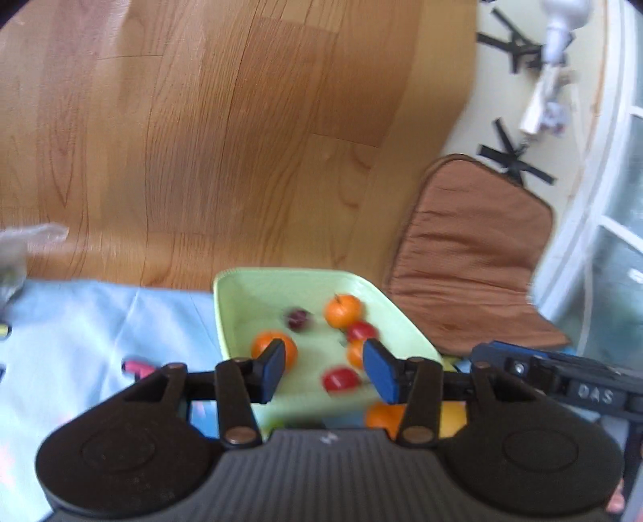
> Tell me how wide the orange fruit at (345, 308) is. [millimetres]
41 mm
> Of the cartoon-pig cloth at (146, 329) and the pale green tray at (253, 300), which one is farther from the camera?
the pale green tray
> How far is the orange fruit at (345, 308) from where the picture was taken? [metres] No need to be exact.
0.31 m
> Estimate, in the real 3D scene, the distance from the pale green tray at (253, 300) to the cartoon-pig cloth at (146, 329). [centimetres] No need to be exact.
12 cm
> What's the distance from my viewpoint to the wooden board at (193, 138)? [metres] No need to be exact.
0.27 m
